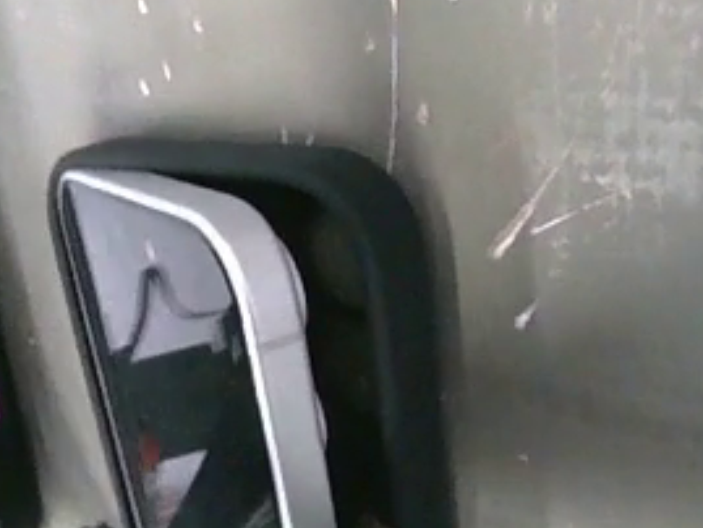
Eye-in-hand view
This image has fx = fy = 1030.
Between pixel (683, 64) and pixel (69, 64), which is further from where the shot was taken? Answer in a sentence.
My answer is pixel (69, 64).
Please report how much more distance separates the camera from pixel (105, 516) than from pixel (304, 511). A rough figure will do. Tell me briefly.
9 cm more distance.
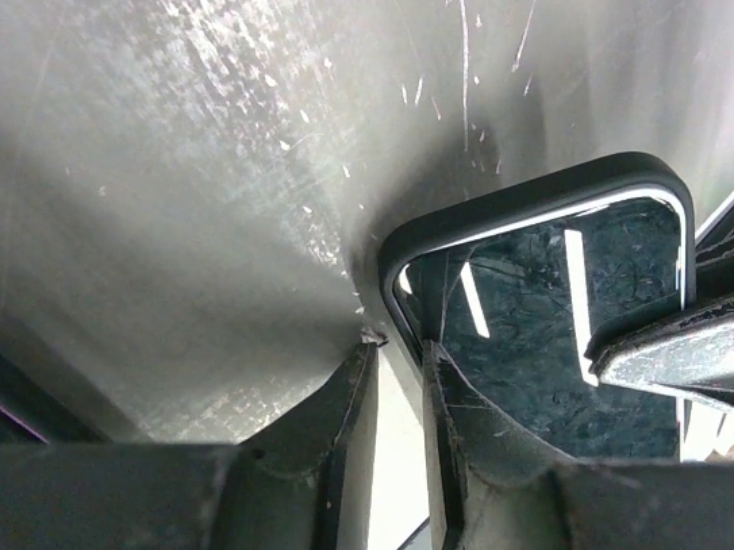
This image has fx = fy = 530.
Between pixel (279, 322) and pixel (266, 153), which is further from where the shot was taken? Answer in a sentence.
My answer is pixel (279, 322).
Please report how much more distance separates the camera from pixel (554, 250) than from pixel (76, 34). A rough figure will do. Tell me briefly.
5 cm more distance.
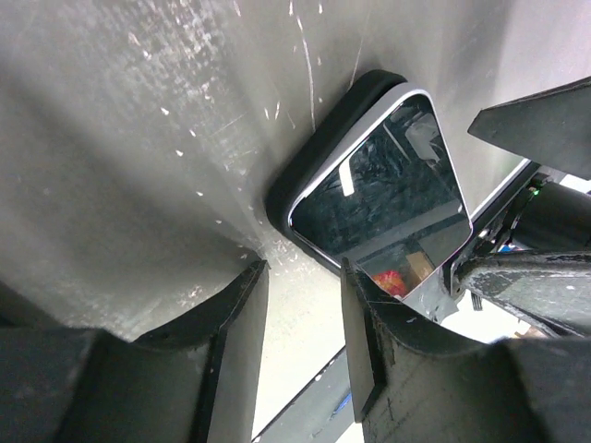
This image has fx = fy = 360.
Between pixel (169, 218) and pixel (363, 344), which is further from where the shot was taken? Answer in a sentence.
My answer is pixel (169, 218).
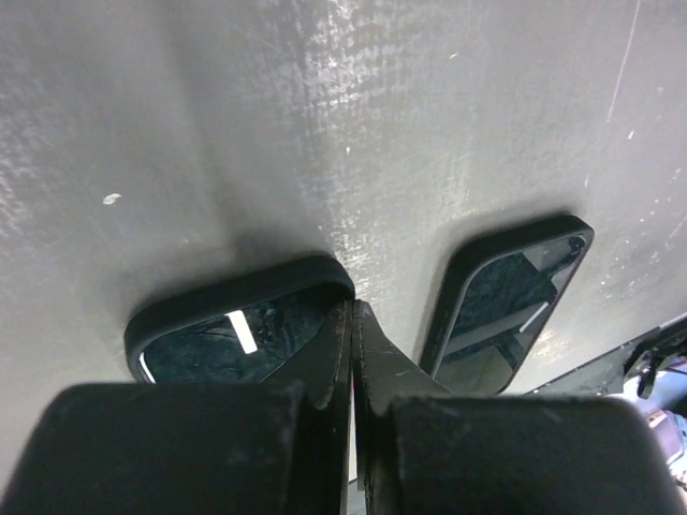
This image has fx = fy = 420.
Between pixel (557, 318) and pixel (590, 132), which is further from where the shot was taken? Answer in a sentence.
My answer is pixel (557, 318).
